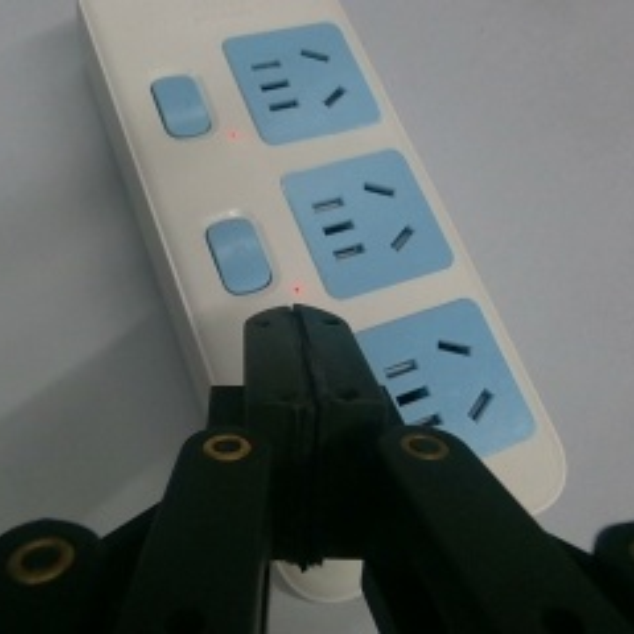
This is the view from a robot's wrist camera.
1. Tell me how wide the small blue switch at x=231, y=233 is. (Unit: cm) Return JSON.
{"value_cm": 1.0}
